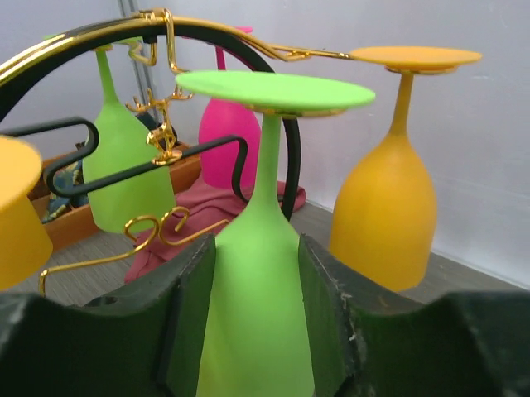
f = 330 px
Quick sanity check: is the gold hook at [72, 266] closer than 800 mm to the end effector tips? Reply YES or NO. YES.
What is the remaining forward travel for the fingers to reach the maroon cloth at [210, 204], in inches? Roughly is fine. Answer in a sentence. Ignoring sideways offset, the maroon cloth at [210, 204] is ahead of the fingertips along the approach axis by 9 in.
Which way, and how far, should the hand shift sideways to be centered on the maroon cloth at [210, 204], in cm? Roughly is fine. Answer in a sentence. Measured sideways from the fingers, the position of the maroon cloth at [210, 204] is 7 cm to the left.
